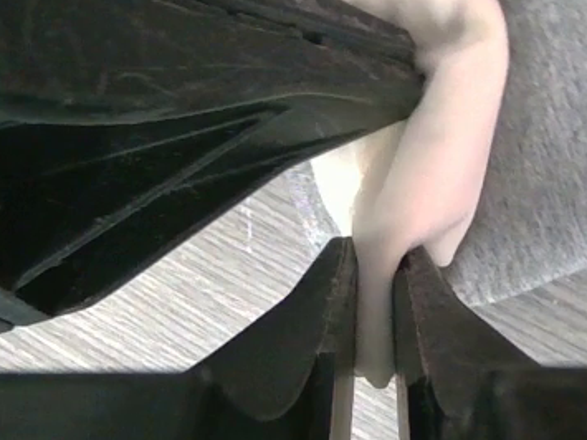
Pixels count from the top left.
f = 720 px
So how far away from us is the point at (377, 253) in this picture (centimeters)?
Roughly 13.3 cm

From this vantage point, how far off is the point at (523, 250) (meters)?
Roughly 0.148 m

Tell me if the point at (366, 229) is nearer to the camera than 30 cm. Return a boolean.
True

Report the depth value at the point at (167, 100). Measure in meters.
Roughly 0.082 m

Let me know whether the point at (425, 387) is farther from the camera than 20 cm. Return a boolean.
False

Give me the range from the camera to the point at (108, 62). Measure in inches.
Roughly 3.0 in

